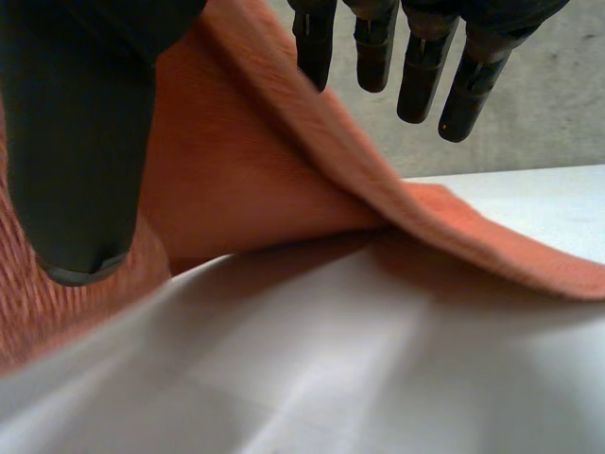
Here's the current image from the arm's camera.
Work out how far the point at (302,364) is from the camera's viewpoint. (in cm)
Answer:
About 21.0 centimeters
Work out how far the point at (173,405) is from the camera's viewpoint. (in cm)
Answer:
About 20.0 centimeters
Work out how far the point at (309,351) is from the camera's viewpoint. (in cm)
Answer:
About 21.9 centimeters
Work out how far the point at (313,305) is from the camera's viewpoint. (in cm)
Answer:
About 26.3 centimeters
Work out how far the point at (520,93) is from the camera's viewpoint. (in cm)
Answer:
About 53.6 centimeters
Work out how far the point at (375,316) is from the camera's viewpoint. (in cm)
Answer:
About 23.8 centimeters
